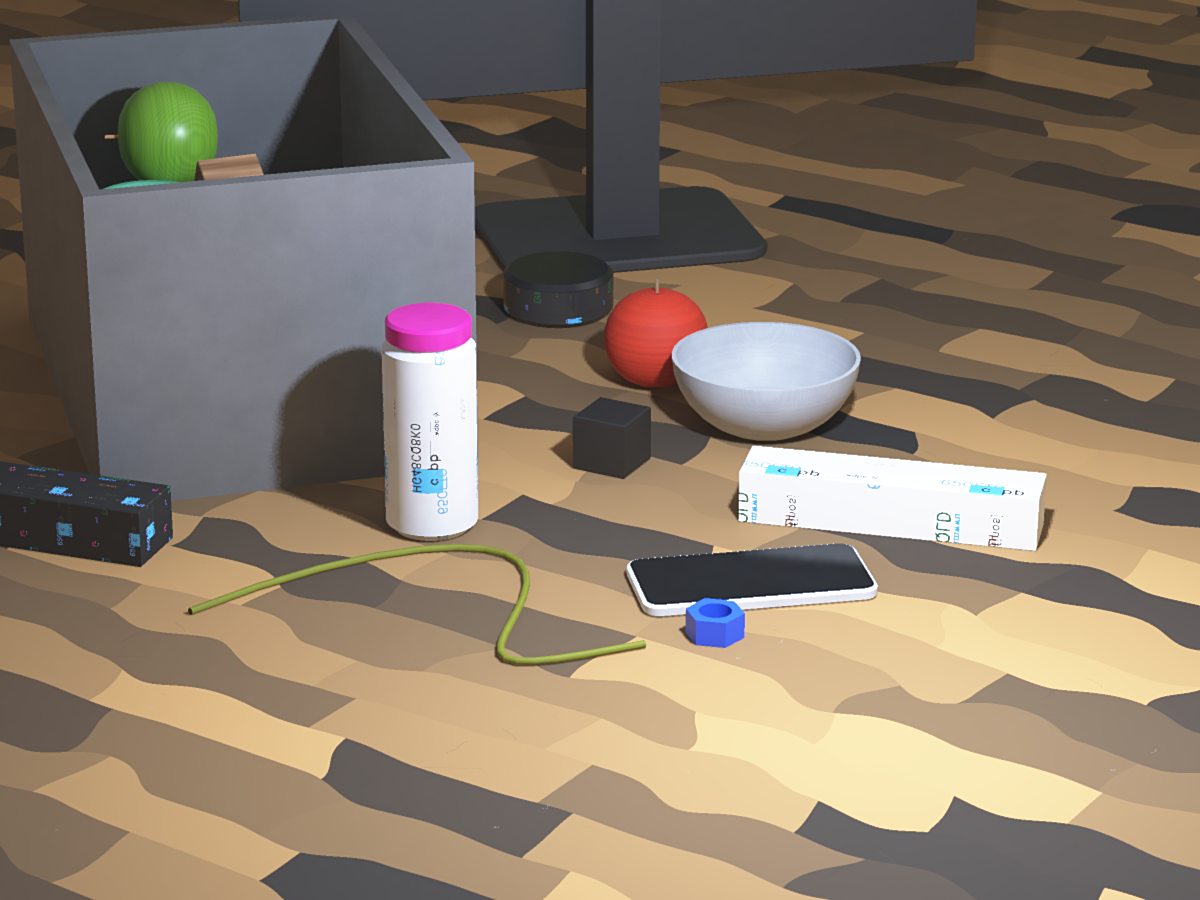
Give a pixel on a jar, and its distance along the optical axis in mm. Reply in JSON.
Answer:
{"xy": [430, 421], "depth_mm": 2134}

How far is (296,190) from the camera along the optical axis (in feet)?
7.132

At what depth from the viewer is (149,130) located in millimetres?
2419

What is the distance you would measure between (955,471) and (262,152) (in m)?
0.658

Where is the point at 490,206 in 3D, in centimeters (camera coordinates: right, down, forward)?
(-9.1, -20.3, 276.6)

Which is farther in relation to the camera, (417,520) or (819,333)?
(819,333)

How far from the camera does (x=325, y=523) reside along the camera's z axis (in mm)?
2199

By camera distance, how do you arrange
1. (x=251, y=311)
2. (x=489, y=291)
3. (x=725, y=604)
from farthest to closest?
(x=489, y=291)
(x=251, y=311)
(x=725, y=604)

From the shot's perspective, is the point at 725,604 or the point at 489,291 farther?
the point at 489,291

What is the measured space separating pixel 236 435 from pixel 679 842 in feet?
1.820

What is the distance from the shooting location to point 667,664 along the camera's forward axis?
200.9cm

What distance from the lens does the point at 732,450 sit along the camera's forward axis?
2.314 m

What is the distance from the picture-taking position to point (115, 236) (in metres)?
2.151

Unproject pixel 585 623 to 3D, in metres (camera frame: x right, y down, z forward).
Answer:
(-0.009, 0.108, 2.061)

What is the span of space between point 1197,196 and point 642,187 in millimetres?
496

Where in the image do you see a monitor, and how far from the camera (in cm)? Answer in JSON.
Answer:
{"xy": [627, 94], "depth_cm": 264.7}

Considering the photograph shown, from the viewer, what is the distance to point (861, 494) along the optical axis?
2.173 m

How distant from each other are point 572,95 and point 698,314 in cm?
73.5

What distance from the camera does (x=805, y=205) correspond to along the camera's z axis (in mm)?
2800
